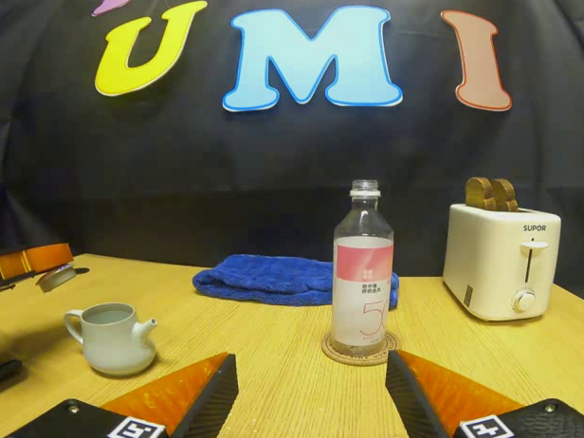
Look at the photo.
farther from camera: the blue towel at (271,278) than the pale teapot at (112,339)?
Yes.

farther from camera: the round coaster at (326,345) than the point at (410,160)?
No.

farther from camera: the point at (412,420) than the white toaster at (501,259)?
No.

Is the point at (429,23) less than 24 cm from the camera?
No.

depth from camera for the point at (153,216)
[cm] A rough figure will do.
63

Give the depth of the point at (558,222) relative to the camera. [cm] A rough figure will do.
27

